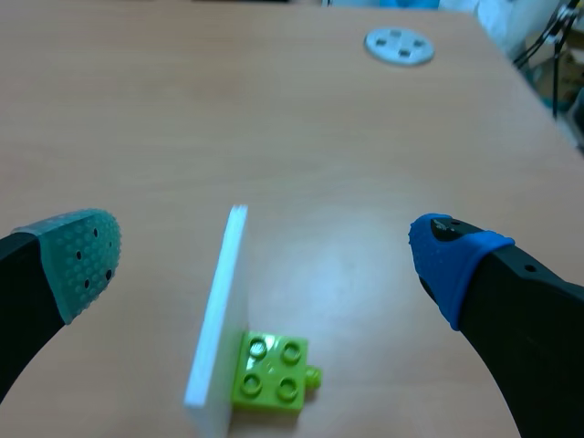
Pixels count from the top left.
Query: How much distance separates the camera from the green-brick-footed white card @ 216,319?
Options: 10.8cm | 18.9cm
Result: 10.8cm
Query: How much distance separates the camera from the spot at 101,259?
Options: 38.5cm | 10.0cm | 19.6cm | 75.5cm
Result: 10.0cm
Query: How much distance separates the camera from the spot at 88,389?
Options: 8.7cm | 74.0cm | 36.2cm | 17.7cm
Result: 17.7cm
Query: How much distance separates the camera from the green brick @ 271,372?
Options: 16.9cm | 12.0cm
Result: 16.9cm
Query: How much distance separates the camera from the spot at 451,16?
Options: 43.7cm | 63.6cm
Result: 43.7cm
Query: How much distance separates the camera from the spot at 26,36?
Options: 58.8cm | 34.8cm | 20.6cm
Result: 34.8cm
